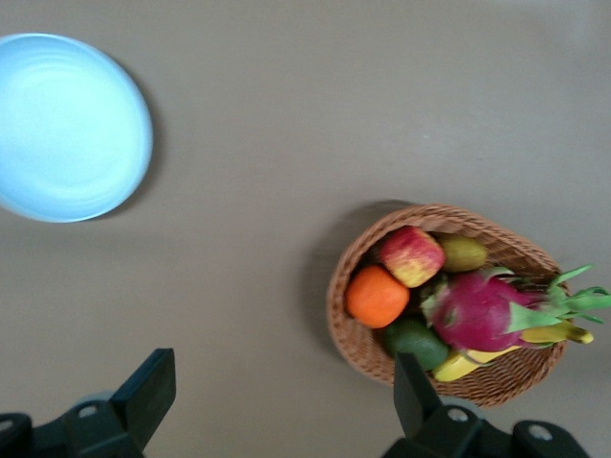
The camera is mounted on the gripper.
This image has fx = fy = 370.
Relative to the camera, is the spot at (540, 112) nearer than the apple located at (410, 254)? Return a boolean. False
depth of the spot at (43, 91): 41 cm from the camera.
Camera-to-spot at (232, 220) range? Looks like 47 cm.
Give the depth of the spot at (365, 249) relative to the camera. I'd estimate 44 cm.
